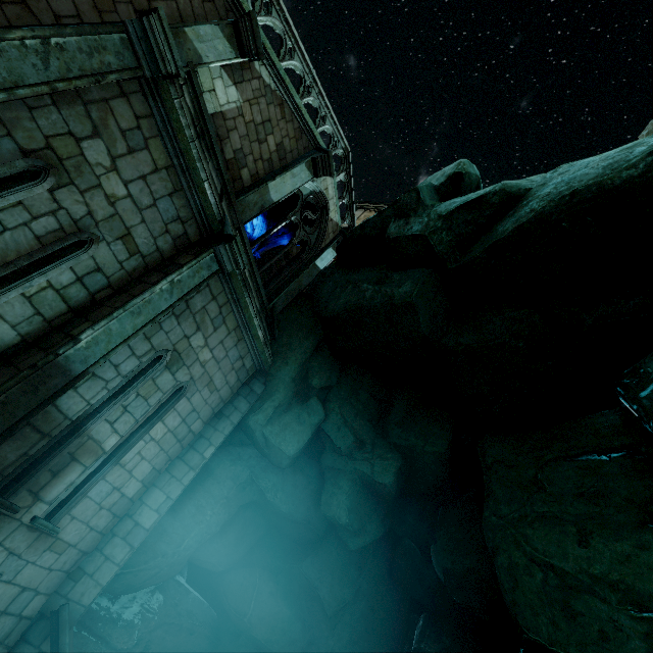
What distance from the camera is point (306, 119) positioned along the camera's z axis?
9734 mm

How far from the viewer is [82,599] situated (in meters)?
5.72

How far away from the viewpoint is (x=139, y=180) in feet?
17.2

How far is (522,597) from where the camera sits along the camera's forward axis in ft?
19.9

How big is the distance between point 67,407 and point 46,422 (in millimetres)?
315

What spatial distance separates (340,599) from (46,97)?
13.8 meters

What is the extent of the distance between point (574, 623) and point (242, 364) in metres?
7.93

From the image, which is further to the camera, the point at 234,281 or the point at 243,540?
the point at 243,540

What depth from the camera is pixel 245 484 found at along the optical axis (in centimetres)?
887

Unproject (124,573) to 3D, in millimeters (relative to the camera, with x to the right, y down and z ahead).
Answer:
(-4467, 5485, 7238)

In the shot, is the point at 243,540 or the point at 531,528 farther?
the point at 243,540

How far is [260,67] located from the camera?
8.06 meters

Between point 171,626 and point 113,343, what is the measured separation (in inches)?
361

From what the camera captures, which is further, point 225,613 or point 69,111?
point 225,613

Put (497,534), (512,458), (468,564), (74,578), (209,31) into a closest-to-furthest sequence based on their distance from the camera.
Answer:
(74,578) → (209,31) → (497,534) → (512,458) → (468,564)

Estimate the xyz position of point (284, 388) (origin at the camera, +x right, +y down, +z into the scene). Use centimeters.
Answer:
(-116, 169, 894)

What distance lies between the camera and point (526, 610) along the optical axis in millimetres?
5945

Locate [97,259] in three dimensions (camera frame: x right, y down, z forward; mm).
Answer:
(-3486, -1017, 4969)

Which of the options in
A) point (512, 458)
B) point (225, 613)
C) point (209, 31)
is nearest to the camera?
point (209, 31)

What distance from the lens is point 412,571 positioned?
10.5 metres

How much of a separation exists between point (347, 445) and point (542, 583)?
4.80 meters

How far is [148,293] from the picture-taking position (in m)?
5.19

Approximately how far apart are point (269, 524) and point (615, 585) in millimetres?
9008
